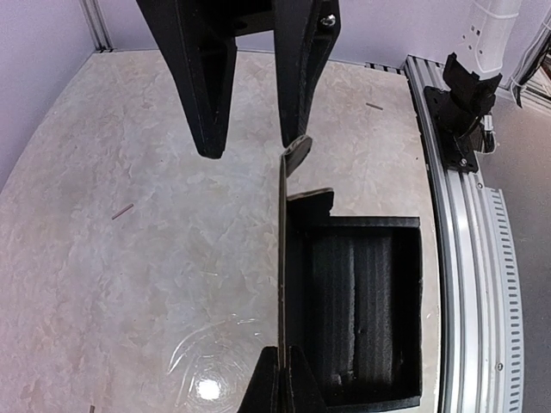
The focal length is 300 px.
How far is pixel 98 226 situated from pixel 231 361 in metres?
0.246

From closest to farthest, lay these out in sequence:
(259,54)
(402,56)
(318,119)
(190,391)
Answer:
(190,391) → (318,119) → (259,54) → (402,56)

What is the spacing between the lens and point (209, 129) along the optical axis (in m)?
0.112

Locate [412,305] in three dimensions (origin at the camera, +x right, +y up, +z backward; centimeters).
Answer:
(9.2, -6.7, -18.4)

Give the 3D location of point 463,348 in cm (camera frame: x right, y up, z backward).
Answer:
(23.4, -17.7, -30.2)

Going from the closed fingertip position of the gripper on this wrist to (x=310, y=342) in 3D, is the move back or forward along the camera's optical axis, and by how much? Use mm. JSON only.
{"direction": "forward", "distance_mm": 97}

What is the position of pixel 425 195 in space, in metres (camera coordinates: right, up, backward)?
(0.217, 0.017, -0.406)

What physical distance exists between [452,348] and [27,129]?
30.84 inches

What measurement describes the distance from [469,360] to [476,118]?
36.1cm

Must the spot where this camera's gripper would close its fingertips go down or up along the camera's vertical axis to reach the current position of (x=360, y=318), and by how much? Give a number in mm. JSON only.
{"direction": "down", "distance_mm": 26}

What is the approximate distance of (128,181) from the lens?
39.7cm

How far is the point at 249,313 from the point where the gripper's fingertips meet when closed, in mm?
240

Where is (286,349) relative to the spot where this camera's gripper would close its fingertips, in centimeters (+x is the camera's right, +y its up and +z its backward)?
(0.2, 0.7, 0.8)

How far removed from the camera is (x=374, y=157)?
435 mm

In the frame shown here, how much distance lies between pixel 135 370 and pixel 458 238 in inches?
17.56

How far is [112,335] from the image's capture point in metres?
0.298

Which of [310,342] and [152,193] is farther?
[152,193]

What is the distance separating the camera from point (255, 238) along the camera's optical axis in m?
0.366

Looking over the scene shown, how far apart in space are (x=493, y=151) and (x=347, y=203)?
0.326 meters

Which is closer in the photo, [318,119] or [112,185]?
[112,185]

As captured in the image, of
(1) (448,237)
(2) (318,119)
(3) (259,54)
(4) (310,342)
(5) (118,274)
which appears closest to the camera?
(4) (310,342)

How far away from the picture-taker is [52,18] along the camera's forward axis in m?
0.416

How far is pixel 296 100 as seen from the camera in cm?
10.0

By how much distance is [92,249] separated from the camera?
347mm

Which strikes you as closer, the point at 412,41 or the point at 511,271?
the point at 511,271

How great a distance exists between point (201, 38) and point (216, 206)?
291 mm

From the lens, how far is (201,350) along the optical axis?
30.0 cm
